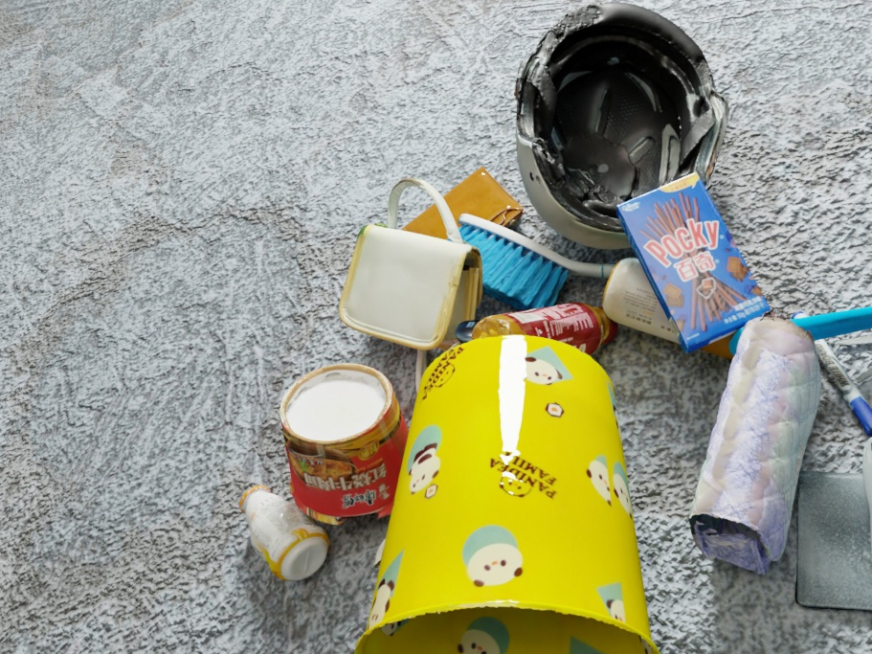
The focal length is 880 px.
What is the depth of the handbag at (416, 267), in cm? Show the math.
Edge pixels: (430, 184), (382, 339)
True size ≈ 17.7 cm
Apparent size = √((430 - 382)² + (339 - 184)²) = 162 px
Distance from the camera = focal length × true size / apparent size = 880 × 17.7 / 162 = 96.1 cm
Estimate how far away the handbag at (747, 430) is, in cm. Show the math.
Edge pixels: (789, 320), (728, 562)
True size ≈ 21.1 cm
Apparent size = √((789 - 728)² + (562 - 320)²) = 250 px
Distance from the camera = focal length × true size / apparent size = 880 × 21.1 / 250 = 74.3 cm
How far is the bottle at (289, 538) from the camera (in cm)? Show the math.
Edge pixels: (241, 497), (321, 566)
True size ≈ 10.7 cm
Apparent size = √((321 - 241)² + (566 - 497)²) = 106 px
Distance from the camera = focal length × true size / apparent size = 880 × 10.7 / 106 = 88.8 cm
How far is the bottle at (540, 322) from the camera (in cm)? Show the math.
Edge pixels: (462, 323), (613, 338)
True size ≈ 14.9 cm
Apparent size = √((613 - 462)² + (338 - 323)²) = 152 px
Distance from the camera = focal length × true size / apparent size = 880 × 14.9 / 152 = 86.3 cm
